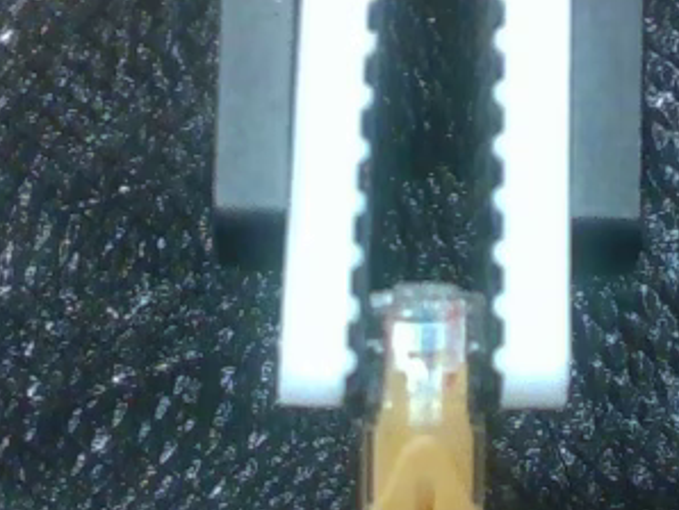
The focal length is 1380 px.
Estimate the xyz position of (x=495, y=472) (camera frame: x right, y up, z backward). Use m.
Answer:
(0.044, -0.062, -0.392)

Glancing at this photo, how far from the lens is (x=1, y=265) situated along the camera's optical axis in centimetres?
43.3

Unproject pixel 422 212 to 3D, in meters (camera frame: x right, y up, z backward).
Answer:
(0.025, 0.013, -0.424)

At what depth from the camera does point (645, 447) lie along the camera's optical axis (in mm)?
390

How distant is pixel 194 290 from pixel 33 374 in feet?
0.175

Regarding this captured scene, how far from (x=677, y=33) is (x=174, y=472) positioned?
0.680ft

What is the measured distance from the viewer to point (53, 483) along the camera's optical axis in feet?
1.332

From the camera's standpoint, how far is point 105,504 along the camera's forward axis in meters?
0.402

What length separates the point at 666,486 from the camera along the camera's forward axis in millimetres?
385

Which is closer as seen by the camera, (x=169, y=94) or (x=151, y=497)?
(x=151, y=497)

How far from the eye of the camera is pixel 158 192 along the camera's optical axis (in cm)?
43.6

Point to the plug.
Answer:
[424,338]

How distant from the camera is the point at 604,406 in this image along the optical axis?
396 mm

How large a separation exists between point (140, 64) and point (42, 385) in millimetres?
108

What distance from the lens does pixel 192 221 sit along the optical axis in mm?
431
